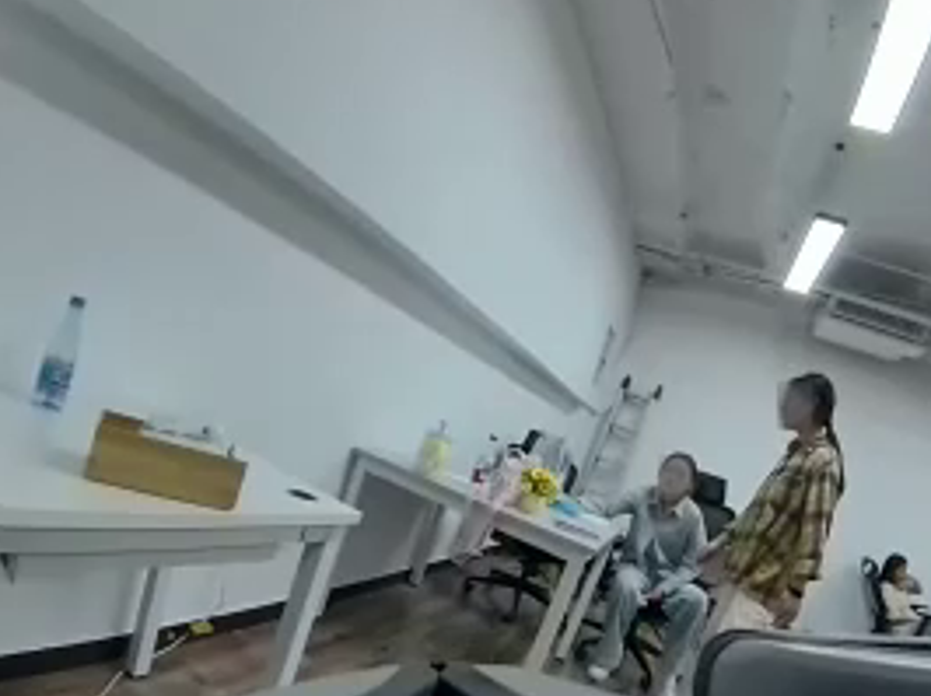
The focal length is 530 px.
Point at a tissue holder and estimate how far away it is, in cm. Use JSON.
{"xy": [166, 459], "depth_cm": 68.5}
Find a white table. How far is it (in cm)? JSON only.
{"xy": [15, 505], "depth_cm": 48.0}
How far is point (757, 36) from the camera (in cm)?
198.8
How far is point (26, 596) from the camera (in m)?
1.052
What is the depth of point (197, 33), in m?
0.830
